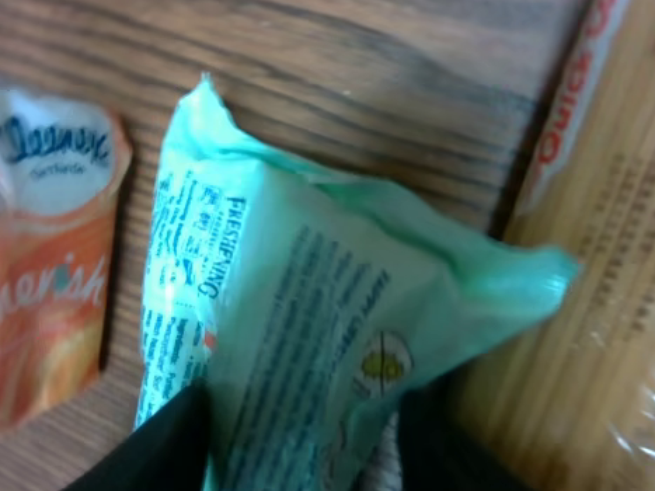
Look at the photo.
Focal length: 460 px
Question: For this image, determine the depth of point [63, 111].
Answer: about 9.3 centimetres

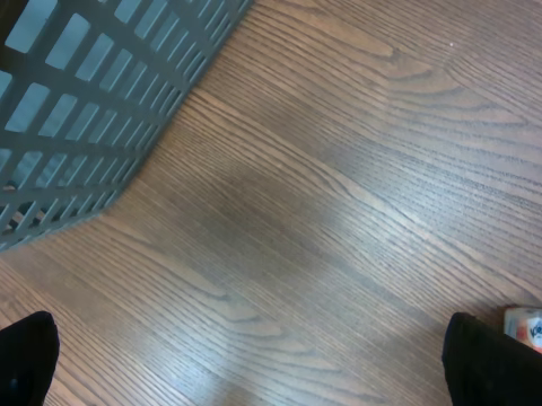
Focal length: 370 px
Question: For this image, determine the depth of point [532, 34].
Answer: about 33.5 centimetres

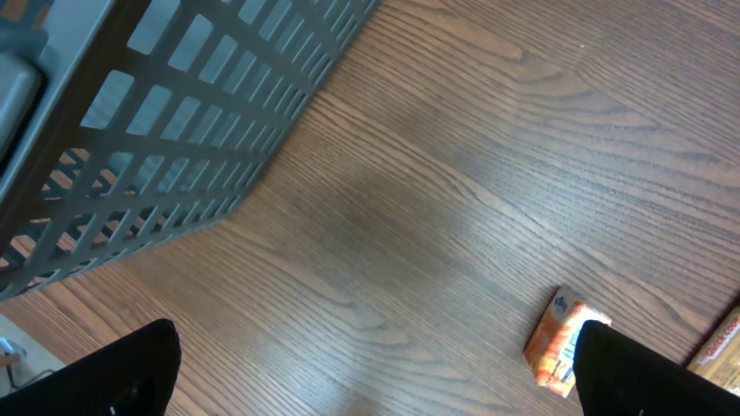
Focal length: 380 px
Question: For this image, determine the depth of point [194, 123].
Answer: about 20.8 centimetres

